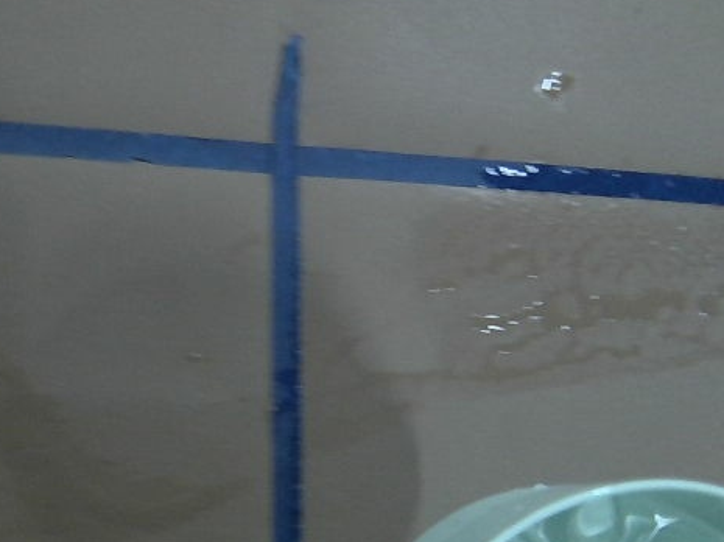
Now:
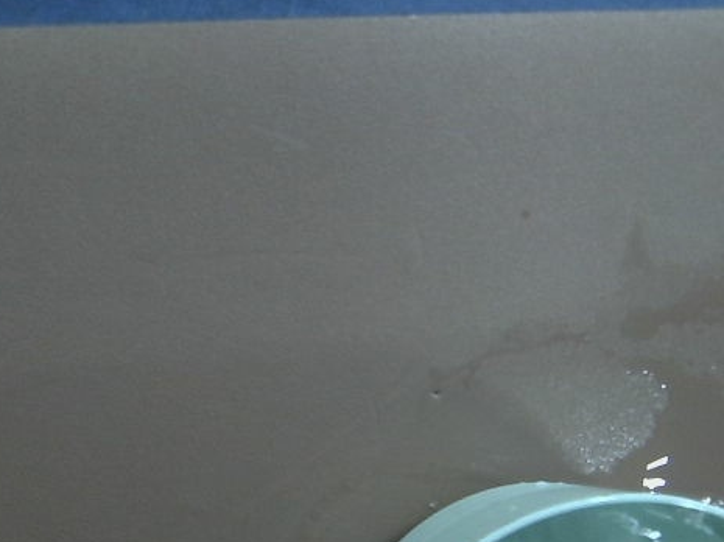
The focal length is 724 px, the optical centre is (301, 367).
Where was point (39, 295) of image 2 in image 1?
out of view
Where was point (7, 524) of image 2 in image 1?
out of view
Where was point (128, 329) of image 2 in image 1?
out of view
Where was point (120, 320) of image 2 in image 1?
out of view
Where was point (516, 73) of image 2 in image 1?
out of view
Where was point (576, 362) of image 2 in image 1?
out of view
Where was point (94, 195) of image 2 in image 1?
out of view
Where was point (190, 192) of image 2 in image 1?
out of view
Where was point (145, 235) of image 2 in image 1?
out of view
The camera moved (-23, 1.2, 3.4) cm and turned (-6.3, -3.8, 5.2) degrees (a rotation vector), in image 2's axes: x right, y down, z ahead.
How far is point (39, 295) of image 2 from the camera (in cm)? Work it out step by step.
Match in image 1: out of view, so can't triangulate
Depth: about 16.7 cm
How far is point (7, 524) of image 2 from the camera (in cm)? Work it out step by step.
Match in image 1: out of view, so can't triangulate
Depth: about 17.3 cm
